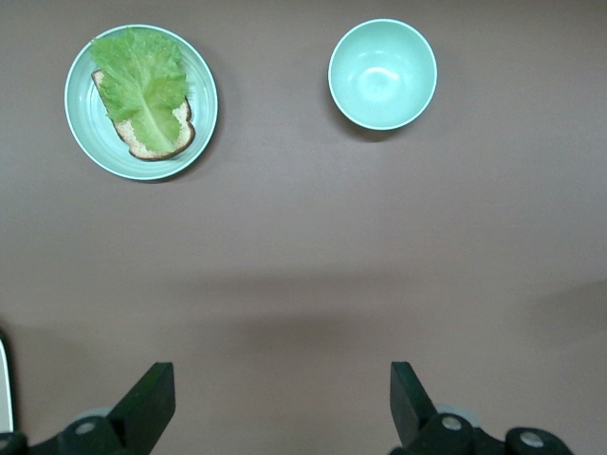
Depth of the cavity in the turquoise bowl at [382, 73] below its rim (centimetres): 4.1
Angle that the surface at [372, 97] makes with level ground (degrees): 2
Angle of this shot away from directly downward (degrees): 5
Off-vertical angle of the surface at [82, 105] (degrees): 64
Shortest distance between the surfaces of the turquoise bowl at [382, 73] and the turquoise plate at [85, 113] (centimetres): 14.9
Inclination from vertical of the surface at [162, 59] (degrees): 79
